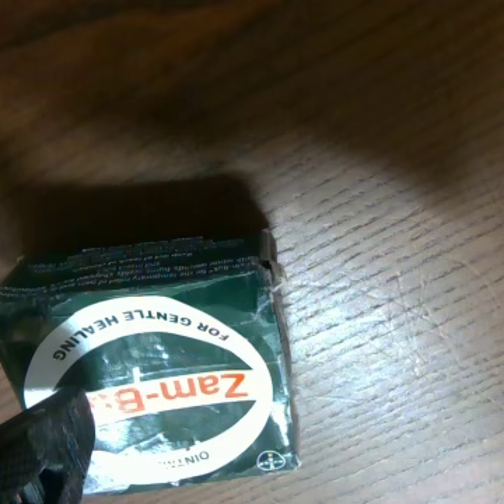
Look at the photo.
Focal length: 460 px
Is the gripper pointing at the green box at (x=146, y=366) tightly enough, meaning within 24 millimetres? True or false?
false
